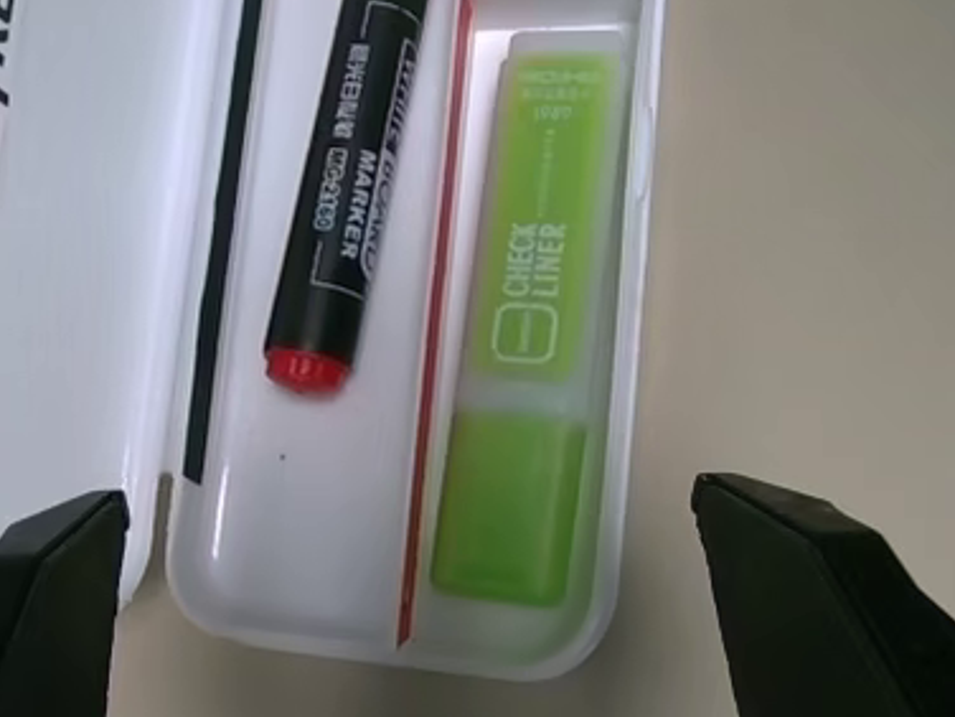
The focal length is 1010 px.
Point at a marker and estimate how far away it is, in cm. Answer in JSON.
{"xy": [339, 230], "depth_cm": 19.4}
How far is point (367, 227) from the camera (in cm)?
19.6
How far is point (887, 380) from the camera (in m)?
0.181
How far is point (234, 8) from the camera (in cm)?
21.4
